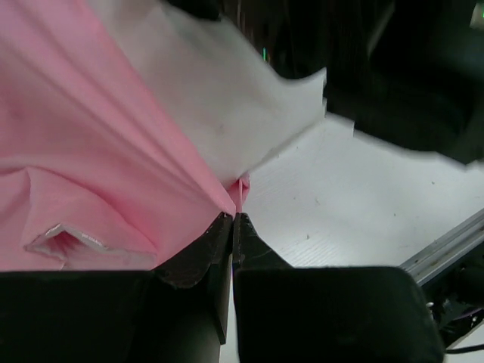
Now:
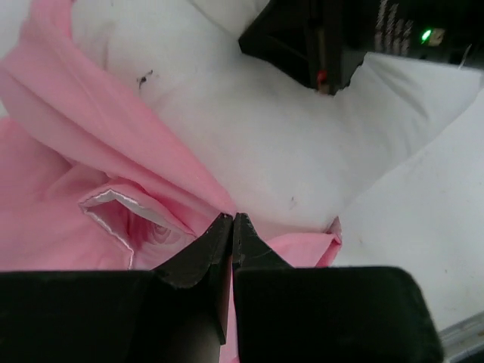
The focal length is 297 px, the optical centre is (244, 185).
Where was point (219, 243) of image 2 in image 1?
on the gripper
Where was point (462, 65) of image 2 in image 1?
moved
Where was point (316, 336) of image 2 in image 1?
on the gripper
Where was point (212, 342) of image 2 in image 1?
on the gripper
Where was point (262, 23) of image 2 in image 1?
moved
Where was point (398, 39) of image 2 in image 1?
moved
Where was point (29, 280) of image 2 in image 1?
on the gripper
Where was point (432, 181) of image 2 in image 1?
hidden
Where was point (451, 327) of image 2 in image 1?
[404, 259]
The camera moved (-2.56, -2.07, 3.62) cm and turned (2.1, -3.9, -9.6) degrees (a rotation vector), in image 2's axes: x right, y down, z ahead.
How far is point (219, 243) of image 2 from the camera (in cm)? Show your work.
Same point in image 1: it moves with the camera, so can't triangulate
Depth ≈ 10.0 cm
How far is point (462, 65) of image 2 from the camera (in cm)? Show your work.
Same point in image 1: it moved, so can't triangulate
Depth ≈ 13.7 cm
